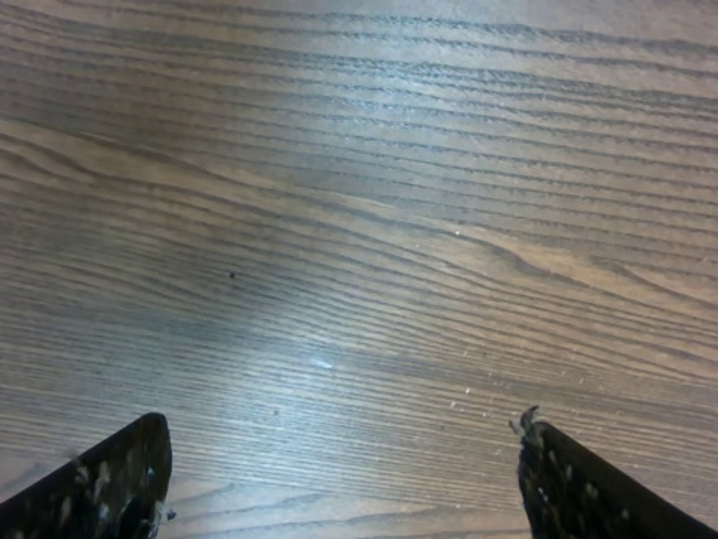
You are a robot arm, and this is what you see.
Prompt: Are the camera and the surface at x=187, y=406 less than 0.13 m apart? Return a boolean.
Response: False

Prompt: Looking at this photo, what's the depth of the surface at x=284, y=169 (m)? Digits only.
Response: 0.204

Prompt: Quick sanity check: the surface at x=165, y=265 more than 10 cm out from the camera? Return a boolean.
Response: True

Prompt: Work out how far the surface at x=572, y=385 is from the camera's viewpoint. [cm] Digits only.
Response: 26.6

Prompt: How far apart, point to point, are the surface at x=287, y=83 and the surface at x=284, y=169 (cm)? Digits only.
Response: 3.4

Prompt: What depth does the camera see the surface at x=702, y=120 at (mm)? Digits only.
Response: 224

